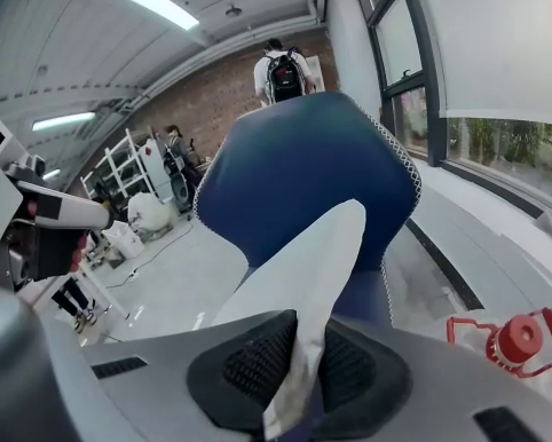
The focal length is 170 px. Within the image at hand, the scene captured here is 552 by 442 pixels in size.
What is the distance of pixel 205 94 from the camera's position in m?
3.014

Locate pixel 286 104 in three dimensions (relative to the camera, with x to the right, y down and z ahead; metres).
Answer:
(0.016, -0.242, 0.324)

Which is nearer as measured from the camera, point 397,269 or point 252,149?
point 252,149

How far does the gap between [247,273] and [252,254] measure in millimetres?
74

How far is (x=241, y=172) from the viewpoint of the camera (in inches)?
14.60

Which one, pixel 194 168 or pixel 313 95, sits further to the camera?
pixel 194 168

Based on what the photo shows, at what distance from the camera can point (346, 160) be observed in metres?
0.266

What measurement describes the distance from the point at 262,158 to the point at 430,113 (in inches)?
54.35

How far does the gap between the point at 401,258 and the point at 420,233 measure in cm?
22.5

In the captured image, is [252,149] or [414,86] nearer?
[252,149]

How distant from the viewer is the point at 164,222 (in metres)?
2.786

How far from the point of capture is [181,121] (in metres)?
3.361

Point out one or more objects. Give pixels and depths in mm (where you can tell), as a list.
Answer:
- chair (300, 170): 312 mm
- cushion (318, 263)

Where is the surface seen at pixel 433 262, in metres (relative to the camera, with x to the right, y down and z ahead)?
(0.912, 0.247, 0.751)

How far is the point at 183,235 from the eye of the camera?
246.2 cm

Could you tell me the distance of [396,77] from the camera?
121.8 cm

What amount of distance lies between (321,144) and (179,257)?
2.088m

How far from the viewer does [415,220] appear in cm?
96.7
